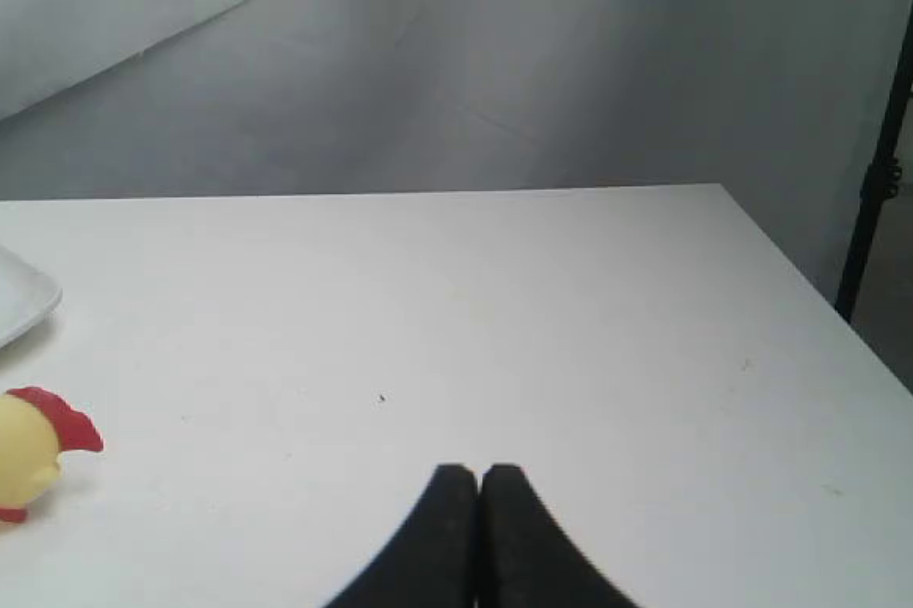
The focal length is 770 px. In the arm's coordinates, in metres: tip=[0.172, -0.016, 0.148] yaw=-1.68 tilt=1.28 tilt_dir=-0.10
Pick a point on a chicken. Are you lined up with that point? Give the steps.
Chicken: at (22, 427)
Where the gripper would land, going straight down: below the picture
Error right in the picture ≈ -0.184 m
Error up in the picture ≈ 0.161 m
Picture right, in the arm's axes = (cos(yaw), sin(yaw)) = (cos(-1.68), sin(-1.68)) = (-0.109, -0.994)
Picture up, in the arm's axes = (-sin(yaw), cos(yaw)) = (0.994, -0.109)
Move = error right · picture right + error up · picture up = -0.184 · (-0.109, -0.994) + 0.161 · (0.994, -0.109) = (0.180, 0.165) m
New position = tip + move = (0.172, -0.016) + (0.180, 0.165) = (0.352, 0.149) m
Distance to move = √(0.180² + 0.165²) = 0.244 m
Lined up (within 0.02 m)? 0.244 ≥ 0.02, so no
